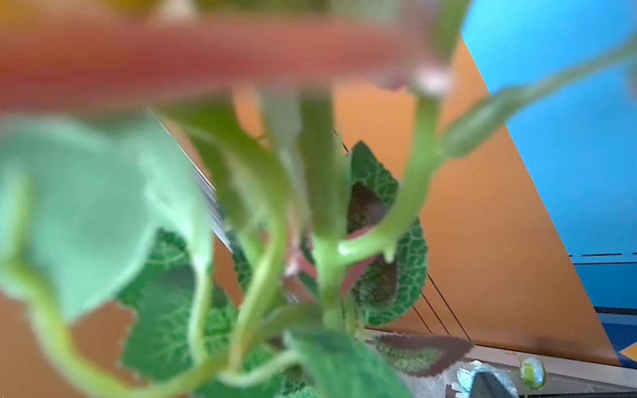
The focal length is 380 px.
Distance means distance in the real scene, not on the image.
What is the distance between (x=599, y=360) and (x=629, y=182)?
0.874 ft

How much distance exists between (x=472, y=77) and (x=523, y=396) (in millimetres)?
353

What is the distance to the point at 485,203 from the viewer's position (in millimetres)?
412

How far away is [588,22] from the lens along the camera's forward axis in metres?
0.26

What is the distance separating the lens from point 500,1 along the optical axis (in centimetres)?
28.0

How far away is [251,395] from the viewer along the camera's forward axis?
0.09 metres

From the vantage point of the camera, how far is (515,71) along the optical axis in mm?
307

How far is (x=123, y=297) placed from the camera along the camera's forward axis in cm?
8.8

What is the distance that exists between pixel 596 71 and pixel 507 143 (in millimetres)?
96

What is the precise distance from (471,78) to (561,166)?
0.379 ft

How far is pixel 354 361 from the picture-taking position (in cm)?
6.8

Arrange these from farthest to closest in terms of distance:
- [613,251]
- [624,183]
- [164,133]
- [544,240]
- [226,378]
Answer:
[544,240] > [613,251] > [624,183] > [226,378] > [164,133]

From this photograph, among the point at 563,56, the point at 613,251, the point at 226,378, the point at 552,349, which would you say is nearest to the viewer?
the point at 226,378

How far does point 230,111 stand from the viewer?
0.06 meters

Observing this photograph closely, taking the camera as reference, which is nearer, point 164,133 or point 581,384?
point 164,133

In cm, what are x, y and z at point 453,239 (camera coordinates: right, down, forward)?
(17.6, 4.7, 47.8)

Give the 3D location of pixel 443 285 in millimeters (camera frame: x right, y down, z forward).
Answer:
(187, 118, 551)

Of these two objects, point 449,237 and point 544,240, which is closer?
point 544,240

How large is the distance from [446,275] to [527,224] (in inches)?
6.32

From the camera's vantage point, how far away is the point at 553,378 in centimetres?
47.8

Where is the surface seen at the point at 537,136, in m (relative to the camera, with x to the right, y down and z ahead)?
(0.204, -0.054, 0.331)

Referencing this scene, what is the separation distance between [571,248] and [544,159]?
110 mm

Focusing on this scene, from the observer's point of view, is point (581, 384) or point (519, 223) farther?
point (581, 384)
